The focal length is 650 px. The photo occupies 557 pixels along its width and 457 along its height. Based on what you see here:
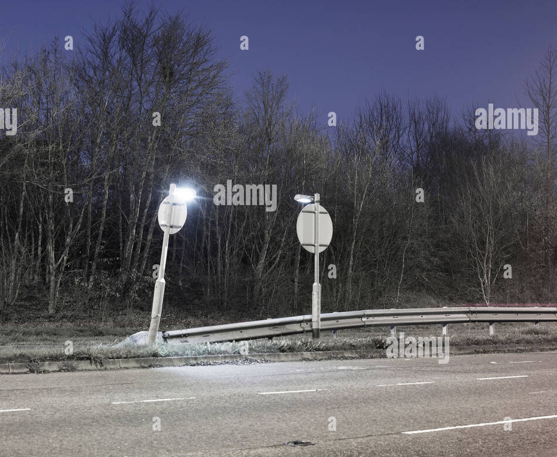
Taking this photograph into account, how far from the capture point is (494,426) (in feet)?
26.9

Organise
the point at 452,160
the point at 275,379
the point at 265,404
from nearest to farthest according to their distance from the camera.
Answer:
the point at 265,404, the point at 275,379, the point at 452,160

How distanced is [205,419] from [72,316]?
1942 cm

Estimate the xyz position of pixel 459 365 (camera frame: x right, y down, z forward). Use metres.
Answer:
(4.13, 3.13, 15.11)

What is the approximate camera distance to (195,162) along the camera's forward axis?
107ft

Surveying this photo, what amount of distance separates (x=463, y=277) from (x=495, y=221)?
4.30 meters

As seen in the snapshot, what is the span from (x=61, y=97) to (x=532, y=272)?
103 feet

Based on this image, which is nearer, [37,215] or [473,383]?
[473,383]

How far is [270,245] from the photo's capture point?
36220 millimetres

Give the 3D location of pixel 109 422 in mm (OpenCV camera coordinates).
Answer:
(-2070, 2363, 7870)

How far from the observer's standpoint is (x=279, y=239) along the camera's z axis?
3621 cm

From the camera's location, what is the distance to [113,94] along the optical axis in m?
31.5

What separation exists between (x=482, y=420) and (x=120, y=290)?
75.9ft

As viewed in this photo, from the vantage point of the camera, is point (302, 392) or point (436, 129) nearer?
point (302, 392)

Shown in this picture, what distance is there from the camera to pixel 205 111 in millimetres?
32988

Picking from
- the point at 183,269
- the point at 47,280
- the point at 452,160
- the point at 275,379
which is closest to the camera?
the point at 275,379

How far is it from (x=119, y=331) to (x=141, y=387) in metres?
12.5

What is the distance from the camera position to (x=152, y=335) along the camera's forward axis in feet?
49.7

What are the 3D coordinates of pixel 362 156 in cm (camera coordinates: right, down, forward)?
(561, -481, 4387)

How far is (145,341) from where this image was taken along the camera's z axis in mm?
15520

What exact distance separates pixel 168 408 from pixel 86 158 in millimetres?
24245

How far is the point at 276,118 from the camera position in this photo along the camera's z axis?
37.1 metres

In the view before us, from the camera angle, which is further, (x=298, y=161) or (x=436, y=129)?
(x=436, y=129)
